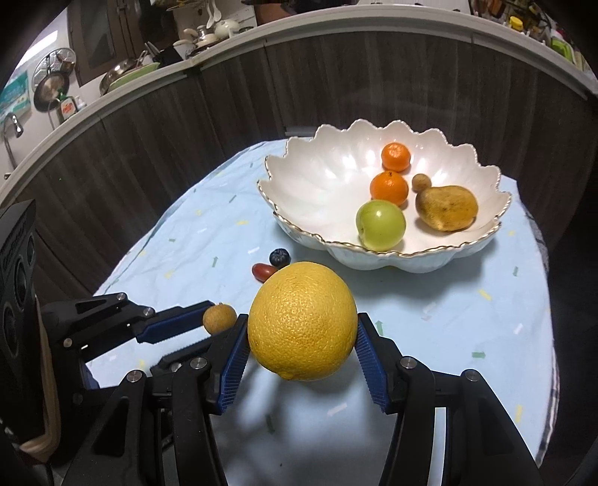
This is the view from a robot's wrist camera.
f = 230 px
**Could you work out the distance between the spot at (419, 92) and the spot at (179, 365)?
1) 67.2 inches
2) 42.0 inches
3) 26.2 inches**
3

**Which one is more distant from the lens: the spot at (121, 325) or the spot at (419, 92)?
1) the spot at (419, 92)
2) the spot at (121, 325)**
1

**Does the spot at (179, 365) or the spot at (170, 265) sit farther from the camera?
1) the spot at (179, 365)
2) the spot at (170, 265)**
2

